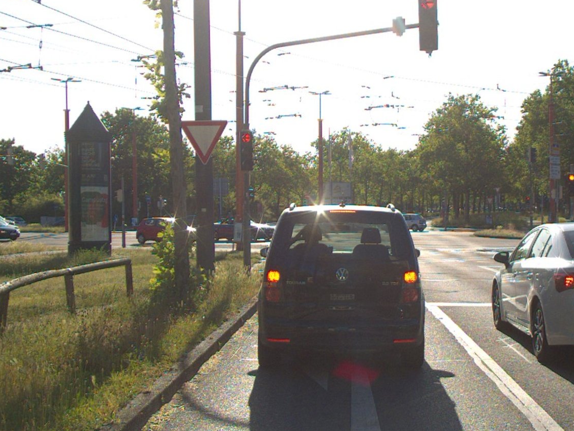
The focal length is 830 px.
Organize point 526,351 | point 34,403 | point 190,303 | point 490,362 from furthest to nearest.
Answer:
point 190,303
point 526,351
point 490,362
point 34,403

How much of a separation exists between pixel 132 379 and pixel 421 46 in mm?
11495

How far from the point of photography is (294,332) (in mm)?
8029

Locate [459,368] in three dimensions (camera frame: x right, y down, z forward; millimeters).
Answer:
(1783, 1509, 8468)

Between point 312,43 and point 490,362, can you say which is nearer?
point 490,362

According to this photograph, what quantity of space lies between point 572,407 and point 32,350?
4.62 metres

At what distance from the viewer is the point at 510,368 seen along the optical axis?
27.2ft

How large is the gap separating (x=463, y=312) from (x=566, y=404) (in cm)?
642

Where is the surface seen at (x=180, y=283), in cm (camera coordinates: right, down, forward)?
(-158, 96, 1247)

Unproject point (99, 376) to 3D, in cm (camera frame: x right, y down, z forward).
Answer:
(-155, 127, 697)

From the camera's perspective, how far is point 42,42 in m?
22.3

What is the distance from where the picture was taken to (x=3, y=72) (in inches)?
896

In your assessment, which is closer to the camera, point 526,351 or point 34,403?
point 34,403

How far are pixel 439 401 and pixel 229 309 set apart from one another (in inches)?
224

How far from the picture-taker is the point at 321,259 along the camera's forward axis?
9678 mm

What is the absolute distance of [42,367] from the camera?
253 inches

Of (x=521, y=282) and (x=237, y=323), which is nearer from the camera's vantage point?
(x=521, y=282)

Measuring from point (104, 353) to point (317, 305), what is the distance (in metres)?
2.01

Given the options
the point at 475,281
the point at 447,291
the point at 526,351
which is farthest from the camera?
the point at 475,281

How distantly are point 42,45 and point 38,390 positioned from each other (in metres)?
17.9

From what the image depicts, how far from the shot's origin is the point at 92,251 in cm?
2692

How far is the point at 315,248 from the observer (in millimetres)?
9720

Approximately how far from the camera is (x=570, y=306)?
8.13 metres
